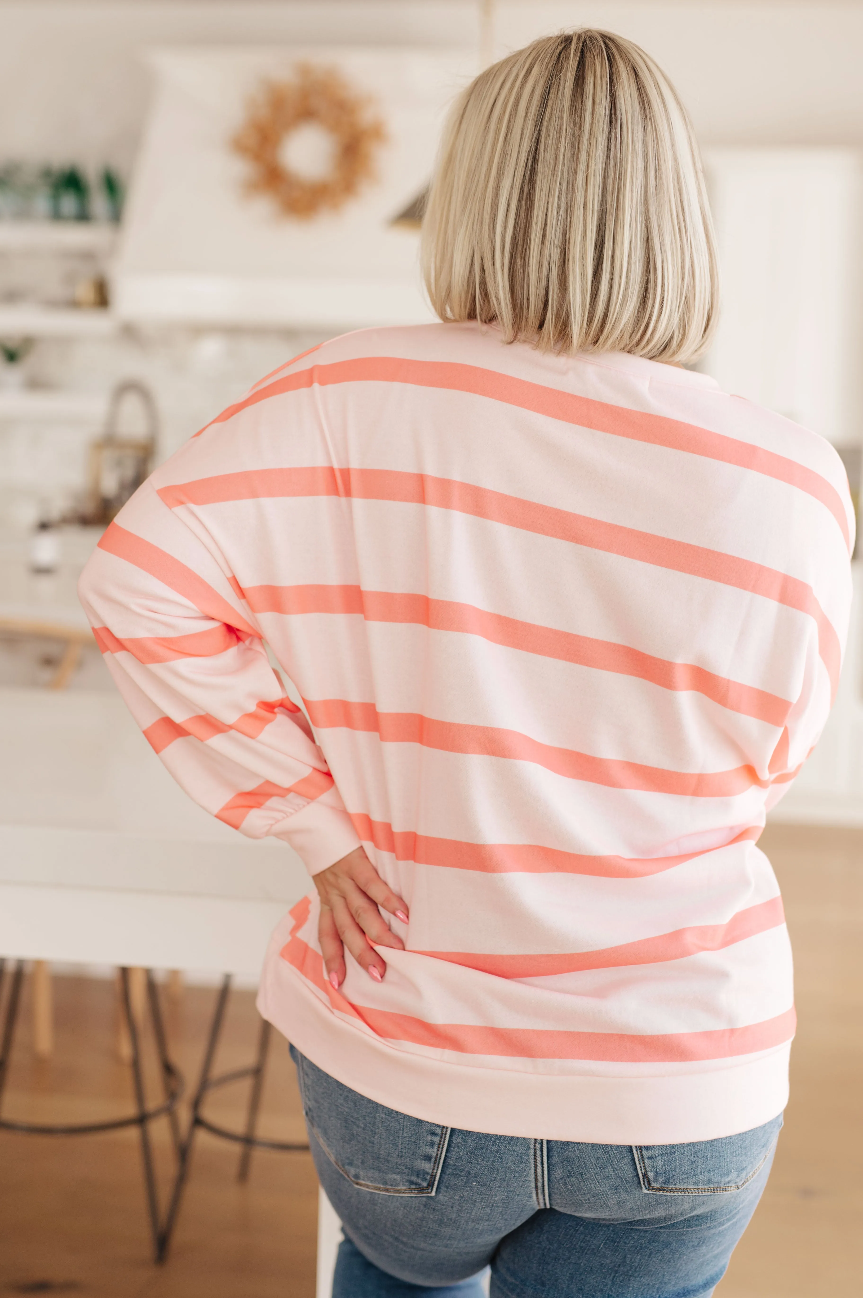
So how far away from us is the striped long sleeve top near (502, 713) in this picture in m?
1.33 m.
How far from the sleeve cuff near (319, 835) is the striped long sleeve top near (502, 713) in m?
0.22 m.
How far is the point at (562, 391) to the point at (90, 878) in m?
0.81 m.
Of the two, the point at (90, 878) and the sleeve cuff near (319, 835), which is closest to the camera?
The sleeve cuff near (319, 835).
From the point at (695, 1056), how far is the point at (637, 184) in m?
0.66 m.
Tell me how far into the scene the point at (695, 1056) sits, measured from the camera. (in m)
1.33 m.
